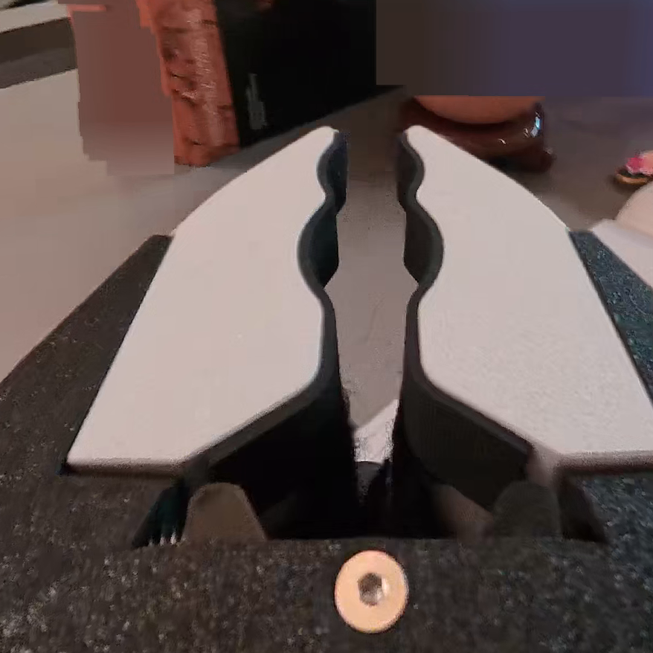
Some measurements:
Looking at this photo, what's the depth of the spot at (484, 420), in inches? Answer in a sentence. From where the picture was taken, the spot at (484, 420) is about 2.8in away.
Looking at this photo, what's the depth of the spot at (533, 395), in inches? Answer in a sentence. From where the picture was taken, the spot at (533, 395) is about 2.8in away.
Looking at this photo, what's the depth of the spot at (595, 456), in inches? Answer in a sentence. From where the picture was taken, the spot at (595, 456) is about 2.6in away.
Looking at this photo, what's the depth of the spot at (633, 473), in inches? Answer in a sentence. From where the picture was taken, the spot at (633, 473) is about 2.6in away.
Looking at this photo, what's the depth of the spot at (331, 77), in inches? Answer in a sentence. From where the picture was taken, the spot at (331, 77) is about 13.4in away.
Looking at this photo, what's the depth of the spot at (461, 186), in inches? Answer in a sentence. From where the picture was taken, the spot at (461, 186) is about 4.0in away.
